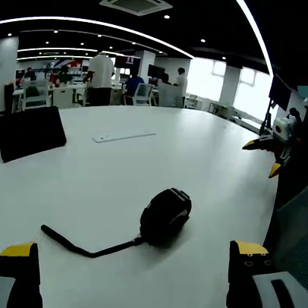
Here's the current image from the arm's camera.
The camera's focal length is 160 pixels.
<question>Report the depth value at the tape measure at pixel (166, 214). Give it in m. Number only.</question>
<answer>0.22</answer>
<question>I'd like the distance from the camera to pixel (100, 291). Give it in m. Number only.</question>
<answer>0.15</answer>
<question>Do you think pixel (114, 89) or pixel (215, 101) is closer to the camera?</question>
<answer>pixel (114, 89)</answer>
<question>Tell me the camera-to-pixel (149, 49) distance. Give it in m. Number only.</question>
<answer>5.44</answer>
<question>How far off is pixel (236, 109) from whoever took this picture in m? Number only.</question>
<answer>4.87</answer>
